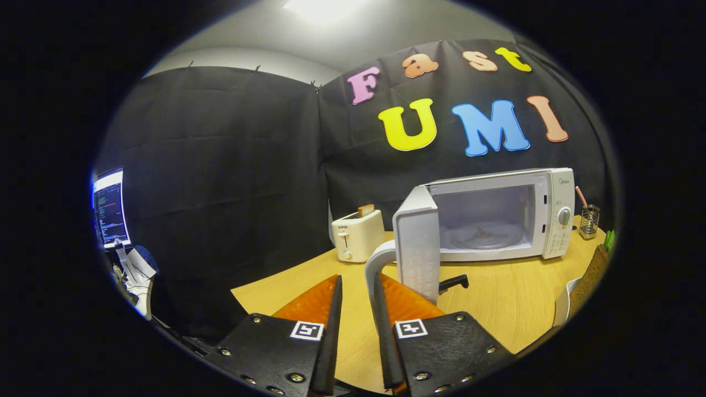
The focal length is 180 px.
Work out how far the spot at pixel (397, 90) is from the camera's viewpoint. 0.822 m.
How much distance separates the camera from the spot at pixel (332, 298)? 0.104 m.
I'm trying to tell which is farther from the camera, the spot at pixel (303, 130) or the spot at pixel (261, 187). The spot at pixel (303, 130).
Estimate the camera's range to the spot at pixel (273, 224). 0.888 m.
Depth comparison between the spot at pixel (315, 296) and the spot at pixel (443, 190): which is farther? The spot at pixel (443, 190).
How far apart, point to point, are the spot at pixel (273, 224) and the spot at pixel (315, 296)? 0.894 m.
